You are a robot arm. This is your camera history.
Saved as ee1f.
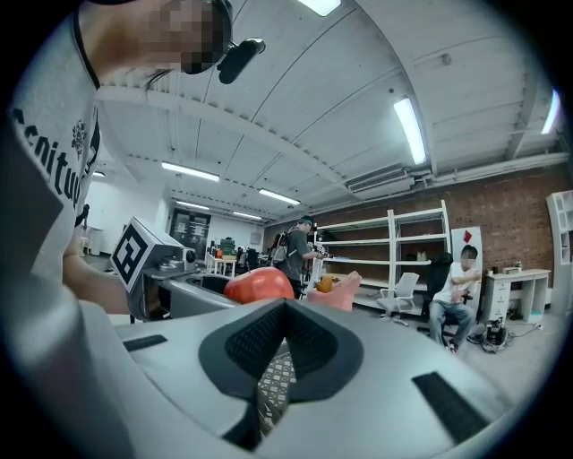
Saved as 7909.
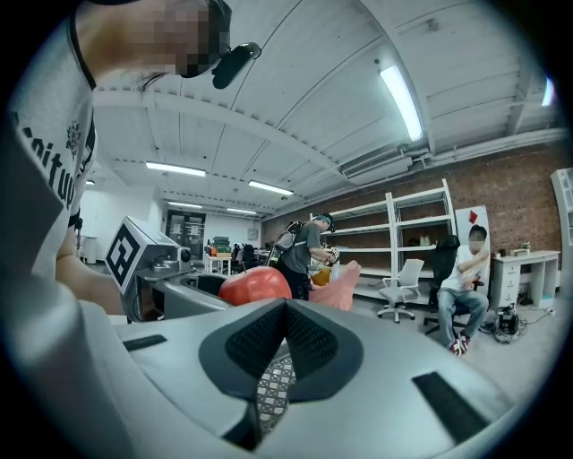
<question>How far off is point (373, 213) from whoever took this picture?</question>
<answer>Roughly 2.50m</answer>
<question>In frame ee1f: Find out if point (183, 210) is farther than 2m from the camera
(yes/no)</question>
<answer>Yes</answer>
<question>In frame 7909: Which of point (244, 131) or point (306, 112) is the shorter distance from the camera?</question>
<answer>Point (306, 112)</answer>
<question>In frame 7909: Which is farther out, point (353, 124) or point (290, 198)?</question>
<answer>Point (290, 198)</answer>
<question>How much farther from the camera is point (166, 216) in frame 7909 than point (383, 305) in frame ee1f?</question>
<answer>2.26m</answer>
